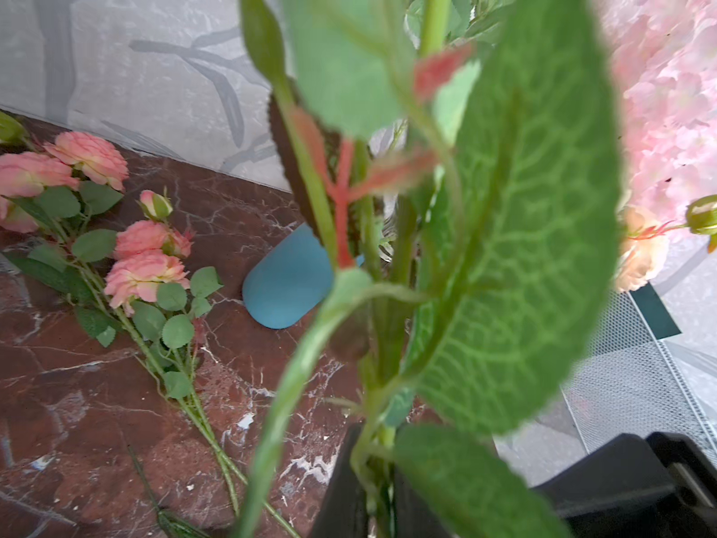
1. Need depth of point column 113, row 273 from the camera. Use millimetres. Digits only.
327
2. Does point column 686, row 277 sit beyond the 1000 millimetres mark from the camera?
no
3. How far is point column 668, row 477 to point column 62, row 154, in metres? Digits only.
0.524
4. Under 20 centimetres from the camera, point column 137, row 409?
no
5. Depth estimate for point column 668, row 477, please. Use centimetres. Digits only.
10.4
